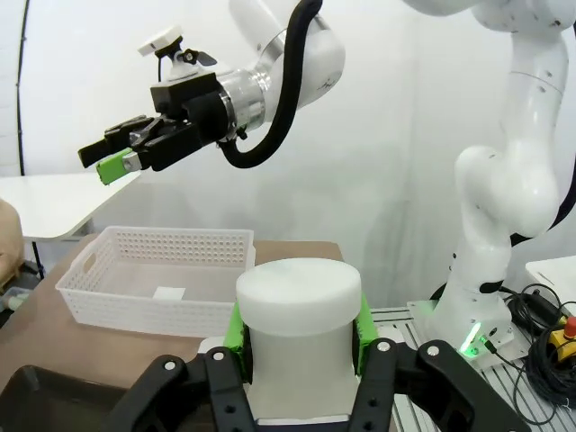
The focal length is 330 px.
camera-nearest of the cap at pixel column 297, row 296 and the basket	cap
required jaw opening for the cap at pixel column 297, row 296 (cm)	5
